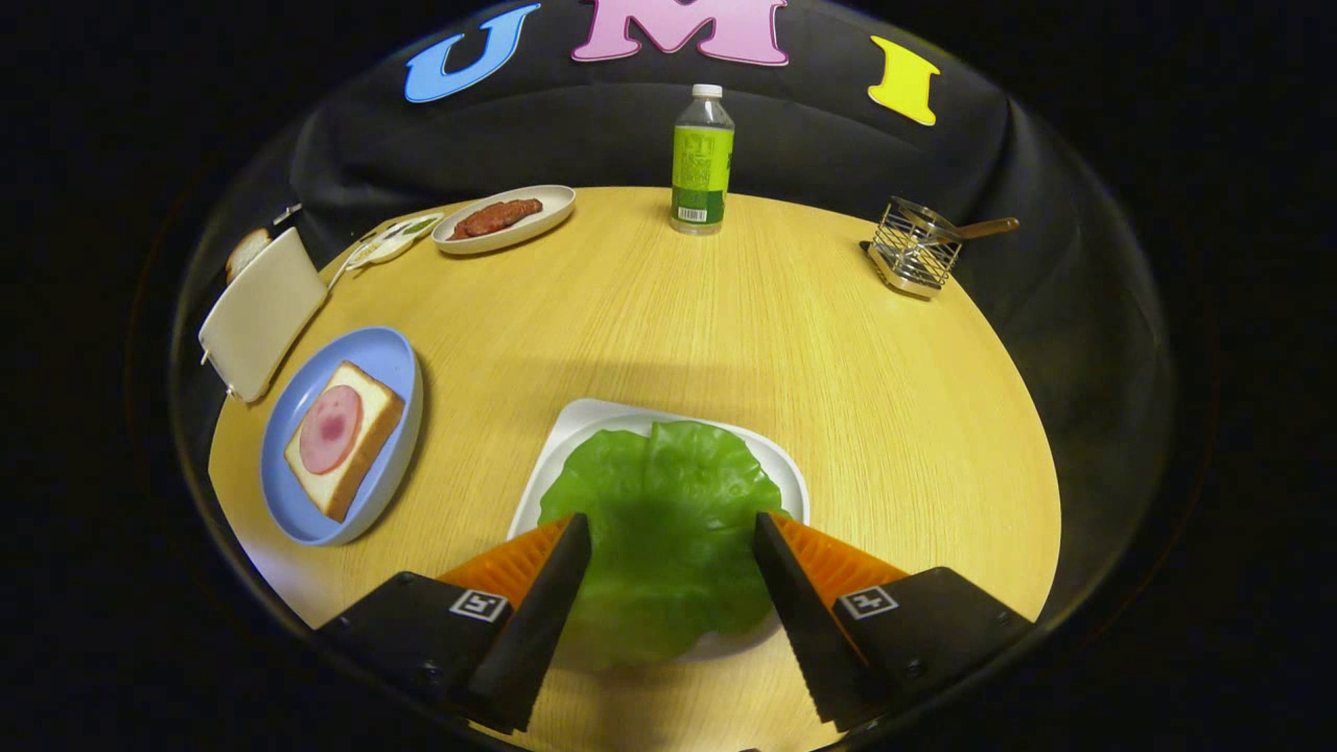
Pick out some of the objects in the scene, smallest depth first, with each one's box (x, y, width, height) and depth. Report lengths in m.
1. green lettuce leaf: [539, 421, 241, 248]; 0.148 m
2. white plate: [508, 398, 302, 263]; 0.190 m
3. green bottle: [670, 85, 64, 150]; 0.247 m
4. metal wire basket: [867, 196, 97, 102]; 0.282 m
5. brown meat: [449, 198, 94, 42]; 0.347 m
6. white plate: [432, 185, 144, 70]; 0.405 m

